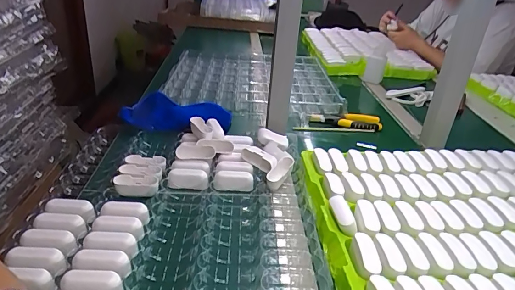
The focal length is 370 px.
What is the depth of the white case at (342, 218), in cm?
52.4
